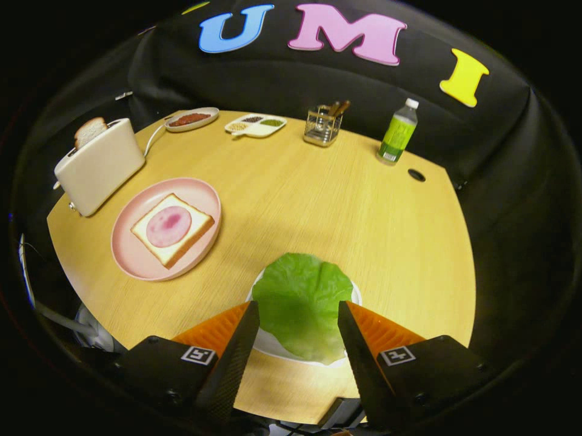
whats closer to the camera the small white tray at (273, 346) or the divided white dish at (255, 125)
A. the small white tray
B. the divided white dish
A.
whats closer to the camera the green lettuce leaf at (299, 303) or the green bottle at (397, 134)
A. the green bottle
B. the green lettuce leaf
B.
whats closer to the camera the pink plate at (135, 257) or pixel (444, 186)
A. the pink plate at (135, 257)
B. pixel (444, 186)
A.
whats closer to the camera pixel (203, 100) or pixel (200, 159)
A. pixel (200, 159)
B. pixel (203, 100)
A.
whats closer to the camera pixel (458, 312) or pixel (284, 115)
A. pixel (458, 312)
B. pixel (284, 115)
A.
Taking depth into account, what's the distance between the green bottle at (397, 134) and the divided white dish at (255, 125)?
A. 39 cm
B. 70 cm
A.
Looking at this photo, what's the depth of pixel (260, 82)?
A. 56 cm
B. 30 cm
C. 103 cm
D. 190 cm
A.
